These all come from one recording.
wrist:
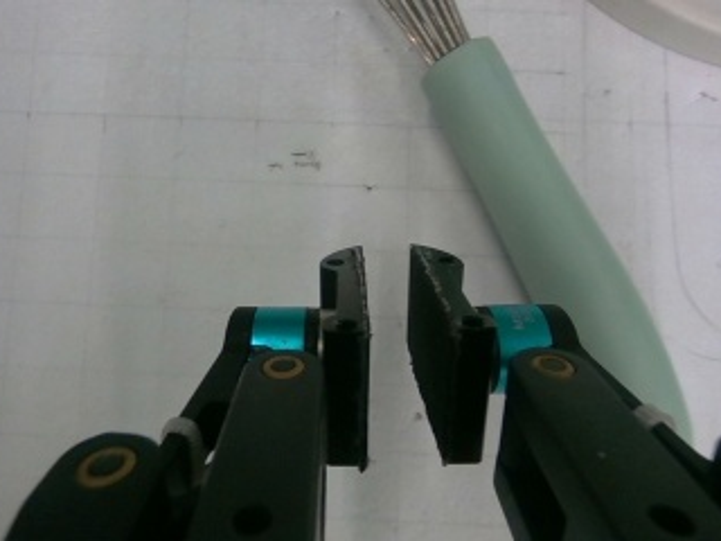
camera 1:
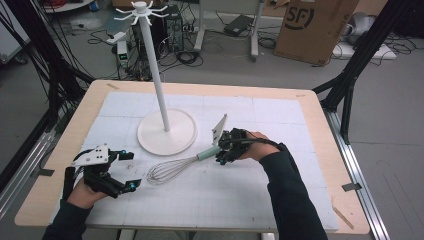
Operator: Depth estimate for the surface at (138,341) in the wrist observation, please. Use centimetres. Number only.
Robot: 14.3
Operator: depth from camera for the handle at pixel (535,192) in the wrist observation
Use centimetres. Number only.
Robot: 14.0
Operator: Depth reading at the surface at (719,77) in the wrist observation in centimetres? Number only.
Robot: 15.7
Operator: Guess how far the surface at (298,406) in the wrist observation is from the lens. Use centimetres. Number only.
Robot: 6.1
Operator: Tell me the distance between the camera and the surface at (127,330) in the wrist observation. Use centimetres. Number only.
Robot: 14.3
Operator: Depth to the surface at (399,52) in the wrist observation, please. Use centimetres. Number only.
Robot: 15.3
